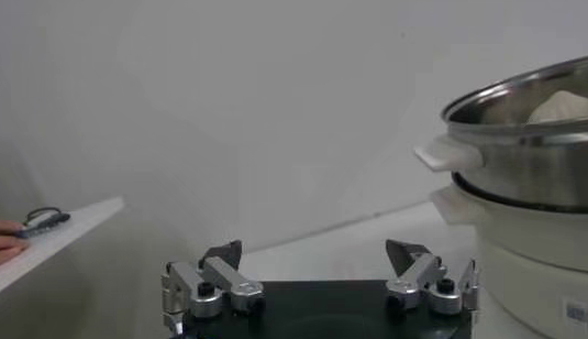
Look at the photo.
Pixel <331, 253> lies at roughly 64.4 cm from the camera.
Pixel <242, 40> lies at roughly 67.2 cm from the camera.
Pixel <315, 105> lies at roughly 69.1 cm from the camera.
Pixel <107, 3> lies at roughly 67.4 cm from the camera.
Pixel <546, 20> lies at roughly 62.7 cm from the camera.
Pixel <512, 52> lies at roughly 64.4 cm from the camera.
